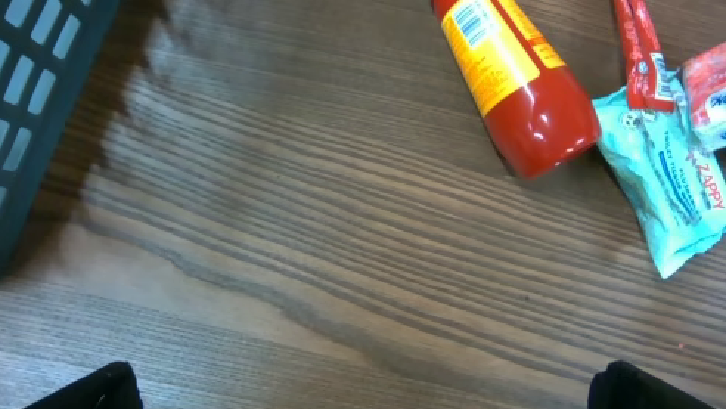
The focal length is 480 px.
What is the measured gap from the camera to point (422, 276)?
1.083 ft

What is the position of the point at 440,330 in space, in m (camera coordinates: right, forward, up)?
(0.053, 0.326, -0.087)

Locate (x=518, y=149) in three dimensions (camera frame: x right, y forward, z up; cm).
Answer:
(9.4, 28.9, 3.3)

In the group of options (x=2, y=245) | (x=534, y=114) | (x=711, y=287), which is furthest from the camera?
(x=711, y=287)

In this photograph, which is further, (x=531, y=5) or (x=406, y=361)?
(x=531, y=5)

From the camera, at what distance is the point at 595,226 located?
0.335 meters

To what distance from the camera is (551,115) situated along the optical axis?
282mm

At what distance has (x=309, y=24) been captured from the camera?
0.348 metres

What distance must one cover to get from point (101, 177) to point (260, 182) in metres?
0.111

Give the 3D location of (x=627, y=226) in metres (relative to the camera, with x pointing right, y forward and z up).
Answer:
(0.188, 0.335, -0.016)

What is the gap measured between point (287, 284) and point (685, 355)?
28.3cm

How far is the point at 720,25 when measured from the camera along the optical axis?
1.153 ft

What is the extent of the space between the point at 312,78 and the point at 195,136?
0.299ft

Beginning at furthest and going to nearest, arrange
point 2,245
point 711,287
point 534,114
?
point 711,287 > point 2,245 > point 534,114

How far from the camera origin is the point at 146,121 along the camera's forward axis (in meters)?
0.339

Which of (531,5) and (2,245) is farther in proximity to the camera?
(531,5)

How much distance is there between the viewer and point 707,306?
329 millimetres

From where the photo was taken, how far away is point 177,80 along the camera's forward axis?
34.3cm

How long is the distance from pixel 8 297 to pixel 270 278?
0.180 meters

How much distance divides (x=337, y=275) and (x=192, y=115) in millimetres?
151

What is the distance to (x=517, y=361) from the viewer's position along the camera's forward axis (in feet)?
1.065

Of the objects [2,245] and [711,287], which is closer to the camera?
[2,245]

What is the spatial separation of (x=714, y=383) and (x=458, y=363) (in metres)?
0.182
